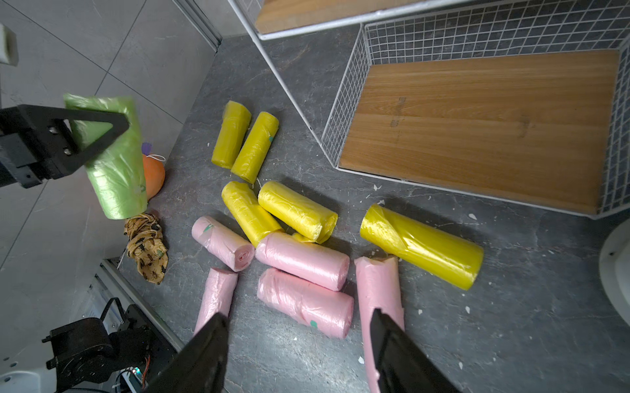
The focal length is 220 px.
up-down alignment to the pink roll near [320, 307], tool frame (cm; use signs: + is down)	16.1
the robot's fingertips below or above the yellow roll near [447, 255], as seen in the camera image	below
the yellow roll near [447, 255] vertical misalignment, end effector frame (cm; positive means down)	7.5
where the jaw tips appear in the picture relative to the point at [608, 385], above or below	above
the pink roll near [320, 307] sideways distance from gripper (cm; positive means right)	2.0
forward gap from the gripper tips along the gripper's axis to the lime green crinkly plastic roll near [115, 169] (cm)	18.3
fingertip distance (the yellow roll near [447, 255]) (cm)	21.7
